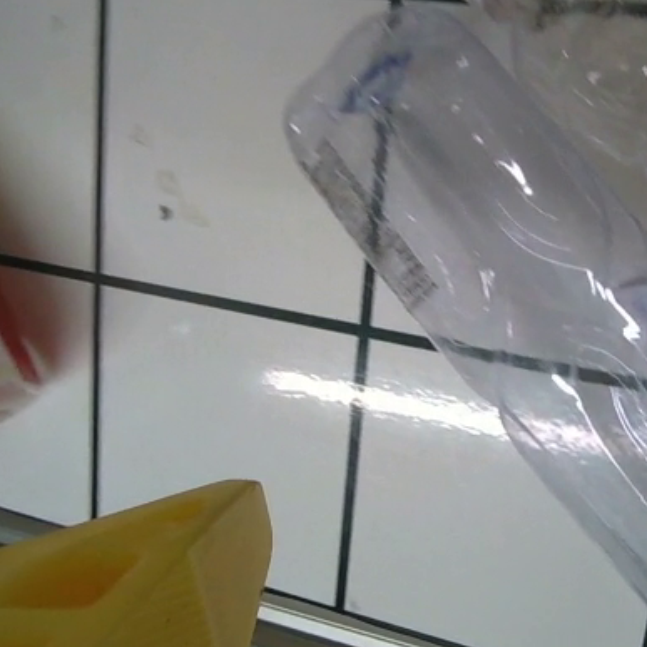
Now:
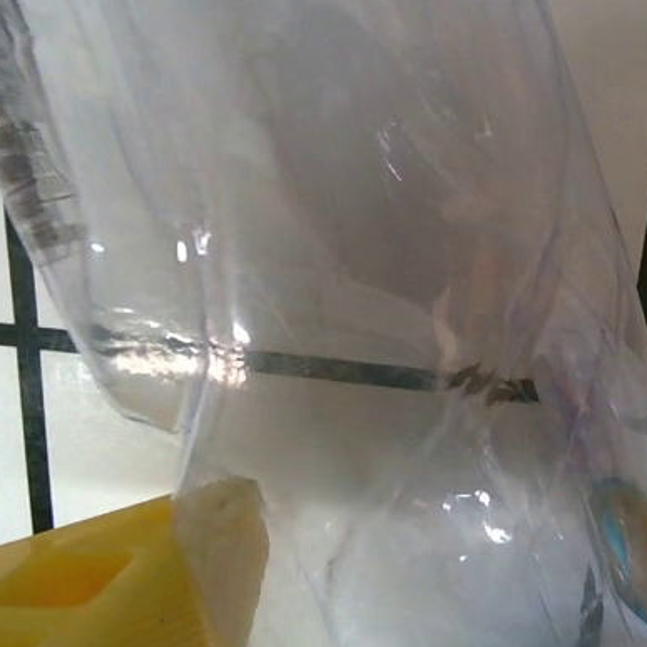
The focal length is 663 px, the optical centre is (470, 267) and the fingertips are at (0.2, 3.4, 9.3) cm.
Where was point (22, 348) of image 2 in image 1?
[361, 337]
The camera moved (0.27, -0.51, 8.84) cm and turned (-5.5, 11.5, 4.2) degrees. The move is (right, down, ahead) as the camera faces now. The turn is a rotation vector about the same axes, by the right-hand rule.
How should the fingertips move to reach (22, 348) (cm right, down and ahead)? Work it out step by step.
In image 1: (361, 337)
Lens distortion: small
With the camera's turn undone = (361, 337) rotated by (5.5, -11.5, -4.2) degrees = (222, 288)
Disparity in x = 222 - 22 = 200 px
Pixels from centre = 222 - 470 = -248 px
Depth = (focal length * move right - pixels from centre * move ahead) / disparity = (663 * 0.27 - (-248) * 8.84) / 200 = (179.01 - (-2192.32)) / 200 = 2371.33 / 200 = 11.9 cm
Right of the camera = (x - centre x) * depth / focal length = (22 - 470) * 11.9 / 663 = -8.0 cm
Down from the camera = (y - centre y) * depth / focal length = (348 - 267) * 11.9 / 663 = 1.5 cm
Offset = (right, down, depth) - fingertips = (-8.0, 1.5, 11.9) - (0.2, 3.4, 9.3) = (-8.2, -1.9, 2.6) cm
Between the fingers? no
